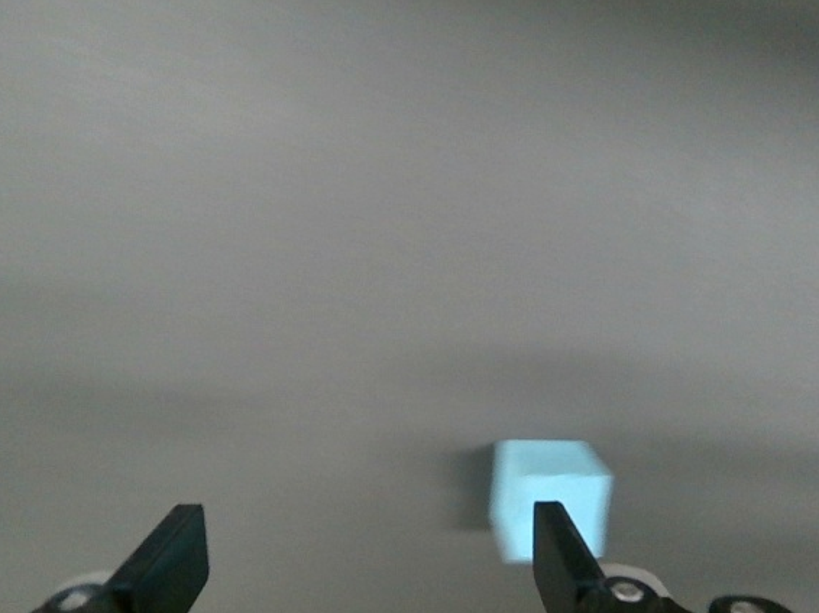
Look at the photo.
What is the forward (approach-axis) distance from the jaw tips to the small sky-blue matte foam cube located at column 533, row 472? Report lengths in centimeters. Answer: 18.9
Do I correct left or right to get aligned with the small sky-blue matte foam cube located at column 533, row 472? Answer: right
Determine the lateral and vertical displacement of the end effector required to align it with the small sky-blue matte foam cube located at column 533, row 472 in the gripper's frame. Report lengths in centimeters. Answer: right 9.0, down 4.7
